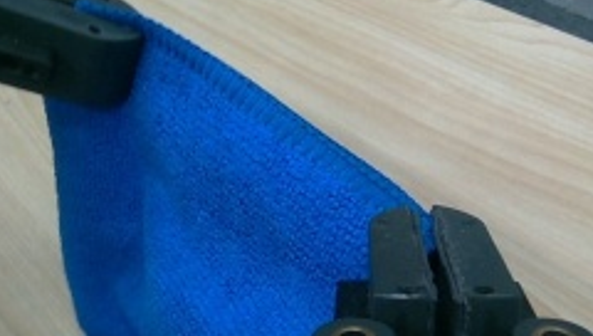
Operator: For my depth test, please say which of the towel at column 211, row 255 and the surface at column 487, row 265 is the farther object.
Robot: the towel at column 211, row 255
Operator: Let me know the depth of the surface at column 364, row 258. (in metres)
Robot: 0.097 m
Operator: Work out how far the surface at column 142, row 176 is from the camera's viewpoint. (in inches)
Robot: 6.1 in
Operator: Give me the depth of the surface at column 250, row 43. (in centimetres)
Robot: 37.2 cm
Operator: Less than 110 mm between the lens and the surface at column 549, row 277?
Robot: no
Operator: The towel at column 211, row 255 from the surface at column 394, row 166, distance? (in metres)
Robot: 0.170 m
